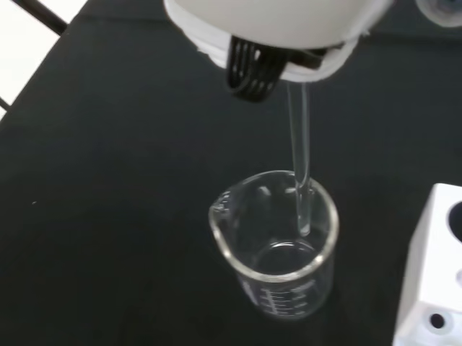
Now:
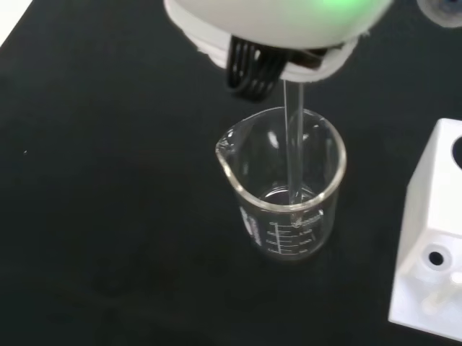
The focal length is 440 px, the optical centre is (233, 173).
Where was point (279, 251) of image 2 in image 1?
[275, 313]
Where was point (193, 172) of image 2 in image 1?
[193, 224]
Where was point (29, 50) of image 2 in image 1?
[39, 99]
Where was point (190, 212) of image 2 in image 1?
[188, 266]
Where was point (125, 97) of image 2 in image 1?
[130, 147]
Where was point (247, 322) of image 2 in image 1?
out of view
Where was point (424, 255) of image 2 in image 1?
[424, 318]
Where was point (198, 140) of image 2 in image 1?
[199, 191]
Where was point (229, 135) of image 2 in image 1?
[223, 198]
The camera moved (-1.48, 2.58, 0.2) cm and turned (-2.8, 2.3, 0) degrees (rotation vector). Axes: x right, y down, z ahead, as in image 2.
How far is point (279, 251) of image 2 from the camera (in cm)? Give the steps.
In image 1: (275, 313)
Lens distortion: small
Corrected for the turn = (275, 313) rotated by (2.8, -2.3, 0) degrees = (257, 289)
Disparity in y = 289 - 251 = 38 px
Pixels from centre = 289 - 173 = 116 px
Depth = (focal length × move down - pixels from centre × move ahead) / disparity = (440 × 2.58 - 116 × 0.2) / 38 = (1135.2 - 23.2) / 38 = 1112 / 38 = 29.3 cm
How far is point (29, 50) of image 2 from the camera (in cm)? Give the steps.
In image 1: (39, 99)
Lens distortion: small
Corrected for the turn = (39, 99) rotated by (2.8, -2.3, 0) degrees = (16, 75)
Disparity in y = 75 - 50 = 25 px
Pixels from centre = 75 - 173 = -98 px
Depth = (focal length × move down - pixels from centre × move ahead) / disparity = (440 × 2.58 - (-98) × 0.2) / 25 = (1135.2 - (-19.6)) / 25 = 1154.8 / 25 = 46.2 cm
